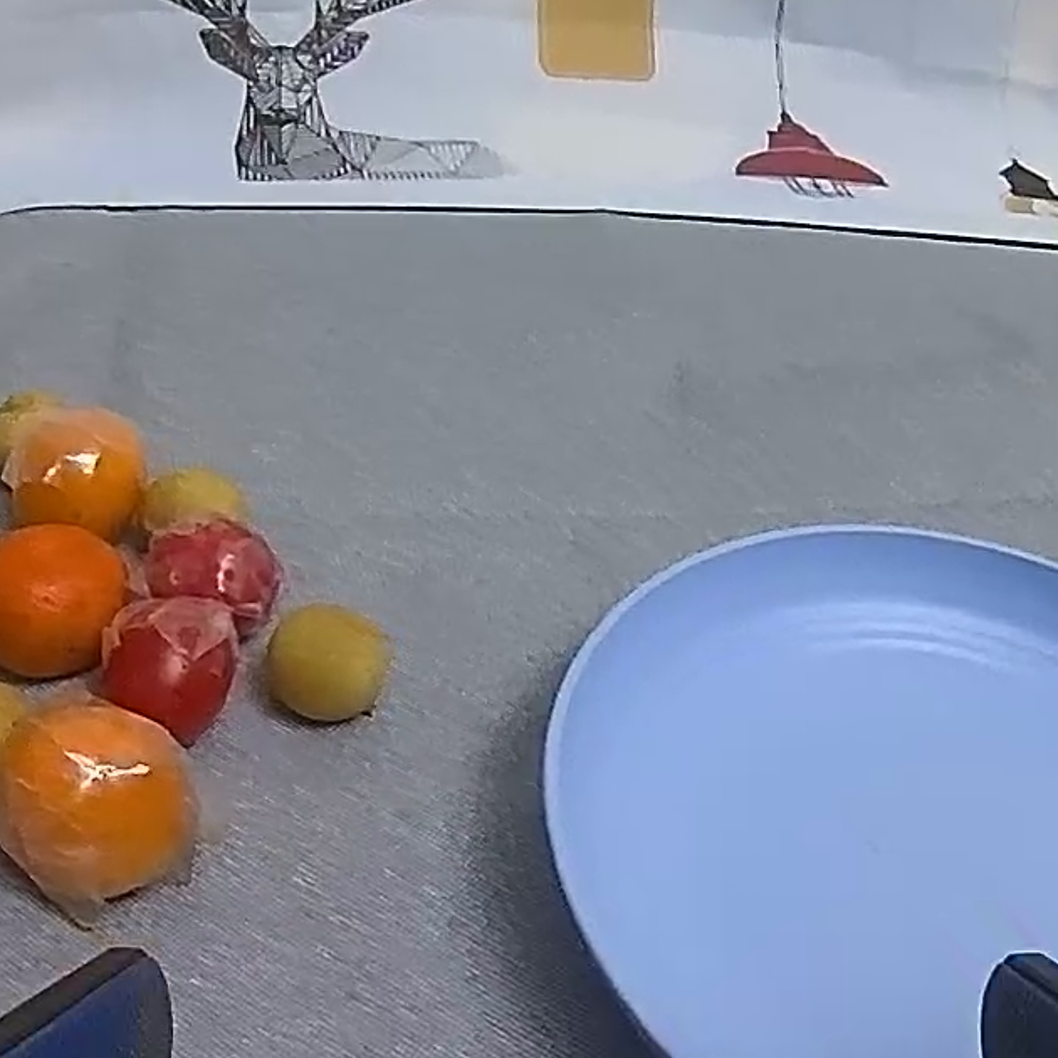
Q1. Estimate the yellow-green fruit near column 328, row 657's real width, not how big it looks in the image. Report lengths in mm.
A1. ~28 millimetres

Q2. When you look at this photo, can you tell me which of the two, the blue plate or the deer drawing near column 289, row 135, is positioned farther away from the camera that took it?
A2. The deer drawing

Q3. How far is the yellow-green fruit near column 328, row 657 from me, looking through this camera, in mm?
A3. ~272 millimetres

